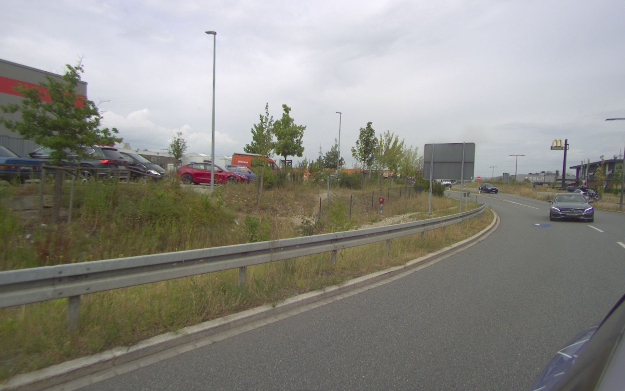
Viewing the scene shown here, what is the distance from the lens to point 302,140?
21.2m

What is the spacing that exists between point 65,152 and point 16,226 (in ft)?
7.61

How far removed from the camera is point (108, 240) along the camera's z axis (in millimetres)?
10075

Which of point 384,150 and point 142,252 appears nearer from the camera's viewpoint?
point 142,252

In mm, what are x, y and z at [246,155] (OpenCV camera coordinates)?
(-4826, -2757, 25446)

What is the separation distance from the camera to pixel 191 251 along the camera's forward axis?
1180 cm

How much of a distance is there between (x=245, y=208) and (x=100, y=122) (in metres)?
7.24

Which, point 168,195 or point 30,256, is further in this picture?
point 168,195

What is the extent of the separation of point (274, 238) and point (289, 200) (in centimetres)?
384

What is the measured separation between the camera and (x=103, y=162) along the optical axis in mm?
12716

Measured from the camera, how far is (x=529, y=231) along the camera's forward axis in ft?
40.4

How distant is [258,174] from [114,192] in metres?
6.43

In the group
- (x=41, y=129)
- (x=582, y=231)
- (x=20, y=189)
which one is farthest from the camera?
(x=582, y=231)

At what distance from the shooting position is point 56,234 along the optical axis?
28.4 feet

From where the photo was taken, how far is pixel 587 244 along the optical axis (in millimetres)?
9218

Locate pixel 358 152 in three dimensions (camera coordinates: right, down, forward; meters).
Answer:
(4.99, -3.70, 32.01)

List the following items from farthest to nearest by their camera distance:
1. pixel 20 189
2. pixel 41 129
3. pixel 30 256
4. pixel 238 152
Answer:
pixel 238 152, pixel 20 189, pixel 41 129, pixel 30 256

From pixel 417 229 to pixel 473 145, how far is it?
38.1 ft

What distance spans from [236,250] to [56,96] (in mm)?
7532

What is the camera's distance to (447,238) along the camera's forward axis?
9.91m

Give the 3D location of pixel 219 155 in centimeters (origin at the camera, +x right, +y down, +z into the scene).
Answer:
(-1026, -406, 3746)

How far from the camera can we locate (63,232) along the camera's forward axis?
9.23 metres

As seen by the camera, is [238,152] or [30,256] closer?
[30,256]
